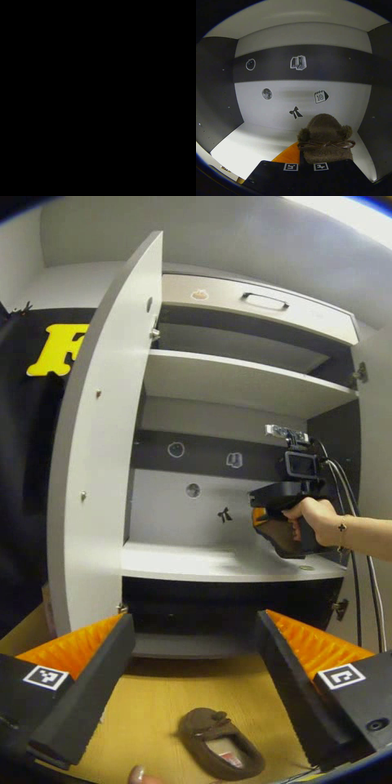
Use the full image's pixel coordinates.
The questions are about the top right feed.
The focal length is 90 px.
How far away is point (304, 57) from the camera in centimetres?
21.4

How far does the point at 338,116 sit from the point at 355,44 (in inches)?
10.50

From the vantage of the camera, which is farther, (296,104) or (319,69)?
(296,104)

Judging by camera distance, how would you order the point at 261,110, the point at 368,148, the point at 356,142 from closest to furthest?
the point at 368,148, the point at 356,142, the point at 261,110

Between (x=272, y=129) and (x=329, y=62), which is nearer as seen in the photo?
(x=329, y=62)

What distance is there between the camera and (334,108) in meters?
0.24

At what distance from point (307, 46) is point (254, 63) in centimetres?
17.8

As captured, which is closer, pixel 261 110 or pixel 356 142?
pixel 356 142

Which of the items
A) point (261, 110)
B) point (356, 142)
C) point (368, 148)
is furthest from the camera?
point (261, 110)

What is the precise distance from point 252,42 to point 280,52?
0.474ft

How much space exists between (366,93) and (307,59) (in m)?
0.21

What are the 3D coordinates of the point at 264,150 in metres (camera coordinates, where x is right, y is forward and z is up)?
(-0.095, 0.207, -0.175)

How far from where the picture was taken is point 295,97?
9.97 inches

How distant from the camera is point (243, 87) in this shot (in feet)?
0.94

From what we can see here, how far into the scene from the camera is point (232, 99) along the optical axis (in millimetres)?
289

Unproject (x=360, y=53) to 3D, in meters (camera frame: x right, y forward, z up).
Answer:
(0.189, 0.168, 0.154)

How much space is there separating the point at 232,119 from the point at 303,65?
345 mm

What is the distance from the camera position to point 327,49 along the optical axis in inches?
7.56

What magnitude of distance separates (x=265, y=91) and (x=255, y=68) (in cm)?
9.6

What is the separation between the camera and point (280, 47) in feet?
0.72

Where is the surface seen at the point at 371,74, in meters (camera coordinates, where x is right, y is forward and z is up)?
(0.229, 0.175, 0.083)

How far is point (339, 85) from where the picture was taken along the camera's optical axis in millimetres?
215

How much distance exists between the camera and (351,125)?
24.2cm
